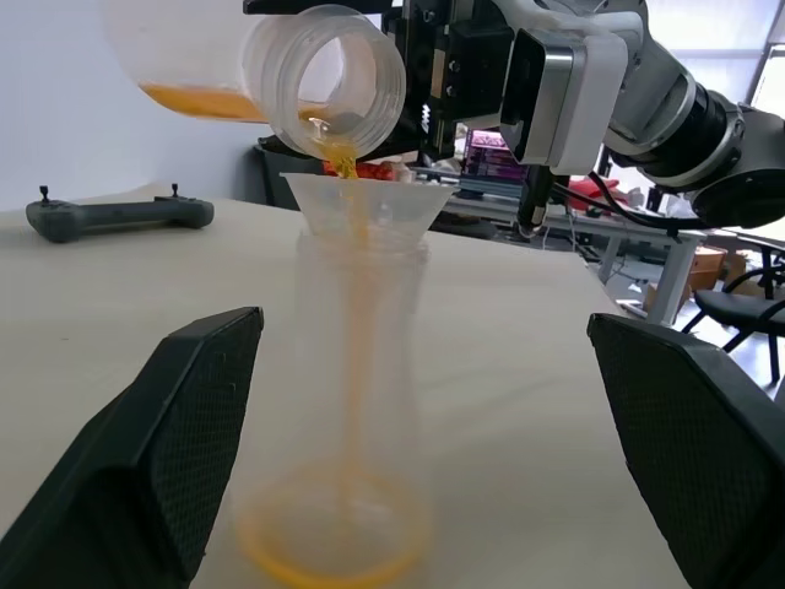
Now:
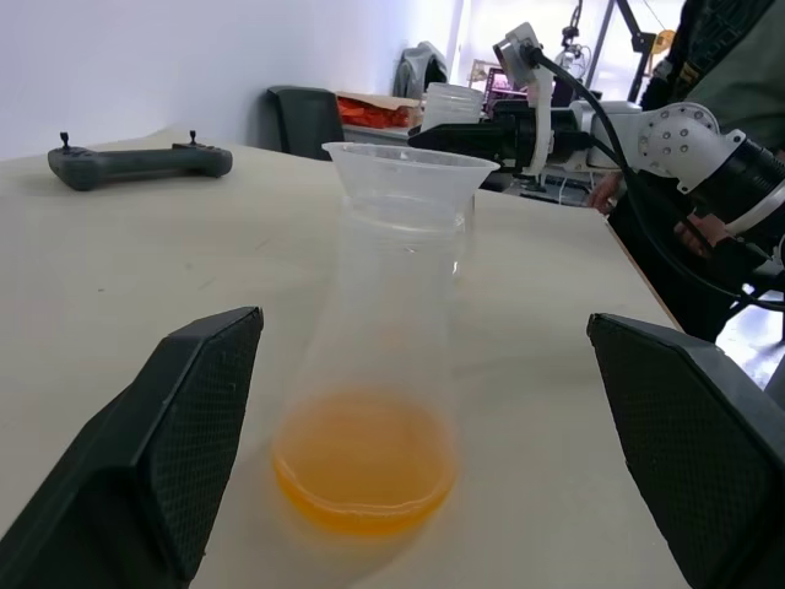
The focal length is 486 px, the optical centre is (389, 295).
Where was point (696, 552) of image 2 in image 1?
on the gripper
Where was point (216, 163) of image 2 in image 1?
[197, 215]
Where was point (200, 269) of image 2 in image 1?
[173, 317]
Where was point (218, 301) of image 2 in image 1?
hidden
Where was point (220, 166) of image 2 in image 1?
[201, 217]
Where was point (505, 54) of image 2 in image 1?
moved
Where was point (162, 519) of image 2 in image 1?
on the gripper
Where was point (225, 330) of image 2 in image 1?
on the gripper
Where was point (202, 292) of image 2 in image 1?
hidden
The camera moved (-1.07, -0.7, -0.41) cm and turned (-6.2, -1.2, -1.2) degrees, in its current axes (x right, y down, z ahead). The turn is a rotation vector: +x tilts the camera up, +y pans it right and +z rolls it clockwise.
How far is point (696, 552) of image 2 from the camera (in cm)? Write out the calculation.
In image 1: it moves with the camera, so can't triangulate
Depth by eye ≈ 6.8 cm
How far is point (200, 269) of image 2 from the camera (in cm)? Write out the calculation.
In image 1: (173, 317)
Lens distortion: small
Corrected for the turn = (173, 317) rotated by (6.2, 1.2, 1.2) degrees = (185, 260)
Disparity in x = 185 − 200 = -15 px
Pixels from centre = 185 − 389 = -204 px
Depth = (focal length × move right − pixels from centre × move ahead) / disparity = (486 × (-1.07) − (-204) × (-0.41)) / (-15) = (-520.02 − 83.64) / (-15) = -603.66 / (-15) = 40.2 cm
